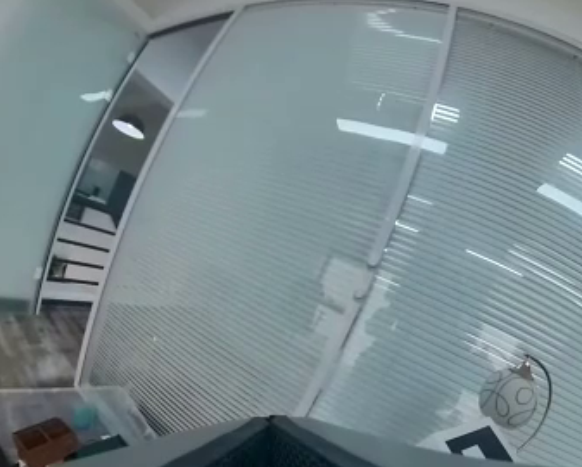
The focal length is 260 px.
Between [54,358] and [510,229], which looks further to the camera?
[54,358]

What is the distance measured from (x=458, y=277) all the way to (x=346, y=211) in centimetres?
37.3

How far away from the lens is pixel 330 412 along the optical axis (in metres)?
0.652

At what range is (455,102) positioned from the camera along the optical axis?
2.581 feet

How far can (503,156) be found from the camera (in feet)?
2.279

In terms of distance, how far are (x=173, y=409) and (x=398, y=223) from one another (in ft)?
3.440

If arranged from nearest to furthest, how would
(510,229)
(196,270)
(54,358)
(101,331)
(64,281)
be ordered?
1. (510,229)
2. (196,270)
3. (101,331)
4. (54,358)
5. (64,281)

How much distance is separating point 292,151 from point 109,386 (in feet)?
4.421

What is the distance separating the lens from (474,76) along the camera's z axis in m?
0.788

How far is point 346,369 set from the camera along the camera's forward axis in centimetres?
67.6

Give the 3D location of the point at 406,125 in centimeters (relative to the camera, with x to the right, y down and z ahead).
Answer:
(37.3, -35.8, 81.6)

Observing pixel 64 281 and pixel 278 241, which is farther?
pixel 64 281

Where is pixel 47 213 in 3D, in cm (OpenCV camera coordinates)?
(-170.1, -21.8, 143.7)

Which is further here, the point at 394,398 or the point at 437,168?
the point at 437,168

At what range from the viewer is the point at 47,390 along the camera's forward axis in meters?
0.648

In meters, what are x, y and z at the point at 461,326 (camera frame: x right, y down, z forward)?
(0.467, 0.231, 0.612)

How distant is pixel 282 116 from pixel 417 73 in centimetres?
51.1

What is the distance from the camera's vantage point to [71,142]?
148.0 centimetres

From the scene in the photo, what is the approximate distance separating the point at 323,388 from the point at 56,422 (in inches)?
39.90

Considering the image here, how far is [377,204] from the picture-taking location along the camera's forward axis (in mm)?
779

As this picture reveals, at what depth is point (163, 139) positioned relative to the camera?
3.904ft

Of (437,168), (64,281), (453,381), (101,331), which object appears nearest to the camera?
(453,381)

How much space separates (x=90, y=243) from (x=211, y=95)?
69.23 inches
